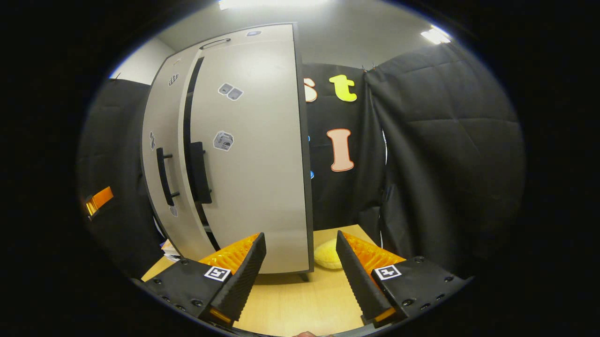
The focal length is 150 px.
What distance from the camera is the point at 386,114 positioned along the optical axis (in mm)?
834

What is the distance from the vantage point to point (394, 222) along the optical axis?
812 mm

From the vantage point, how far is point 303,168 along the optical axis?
31.6cm

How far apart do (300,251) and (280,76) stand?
49.7 centimetres

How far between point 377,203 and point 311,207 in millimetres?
832

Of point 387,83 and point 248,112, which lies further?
point 387,83

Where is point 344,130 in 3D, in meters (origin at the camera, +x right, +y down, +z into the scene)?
(0.287, -0.310, 0.914)

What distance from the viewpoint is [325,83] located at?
85.5cm

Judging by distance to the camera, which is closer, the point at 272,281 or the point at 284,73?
the point at 284,73

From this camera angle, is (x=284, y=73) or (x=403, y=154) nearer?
(x=284, y=73)

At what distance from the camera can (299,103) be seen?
28.7 cm

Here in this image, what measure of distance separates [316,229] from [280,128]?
0.872 m

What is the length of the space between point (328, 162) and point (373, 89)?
74.9cm

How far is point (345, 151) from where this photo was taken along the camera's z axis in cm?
93.5

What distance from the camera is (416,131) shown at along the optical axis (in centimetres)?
61.8

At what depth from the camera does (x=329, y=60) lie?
0.868 meters

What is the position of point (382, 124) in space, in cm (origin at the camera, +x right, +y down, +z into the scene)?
(57.4, -38.3, 89.4)
